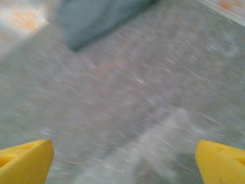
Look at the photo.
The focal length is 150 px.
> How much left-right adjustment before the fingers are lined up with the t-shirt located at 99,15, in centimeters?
Left: 5.1cm
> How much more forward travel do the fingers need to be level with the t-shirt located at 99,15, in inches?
10.7in
